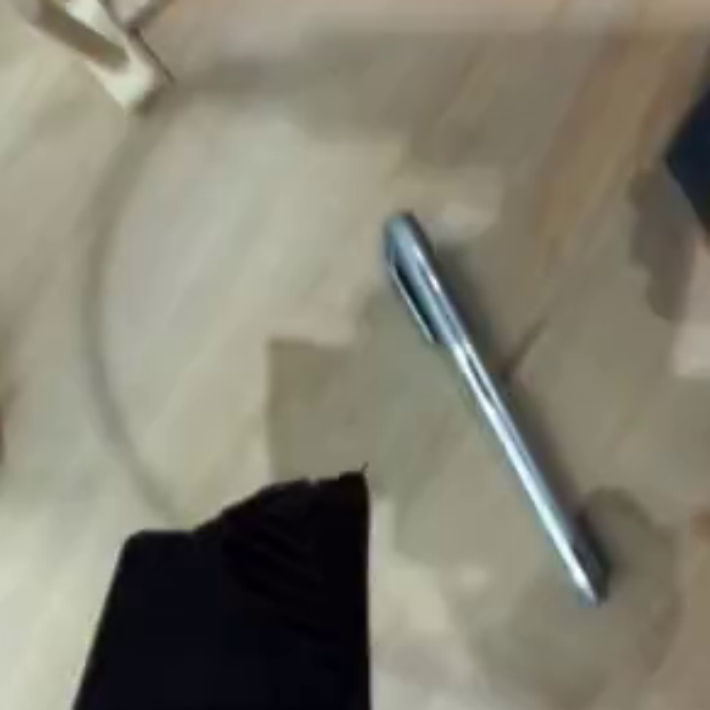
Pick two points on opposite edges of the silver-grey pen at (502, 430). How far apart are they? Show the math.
Physical size: about 14.0 cm
Endpoints: (388, 219), (595, 602)
Size in pixels = sqrt((595 - 388)^2 + (602 - 219)^2) = 435 px
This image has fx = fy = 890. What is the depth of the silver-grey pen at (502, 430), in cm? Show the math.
Distance = focal length * physical size / size in pixels = 890 * 14.0 / 435 = 28.6 cm
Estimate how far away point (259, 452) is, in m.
0.302
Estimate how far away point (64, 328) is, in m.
0.301
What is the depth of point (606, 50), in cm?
26.8
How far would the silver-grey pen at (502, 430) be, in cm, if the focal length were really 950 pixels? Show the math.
Distance = focal length * physical size / size in pixels = 950 * 14.0 / 435 = 30.6 cm
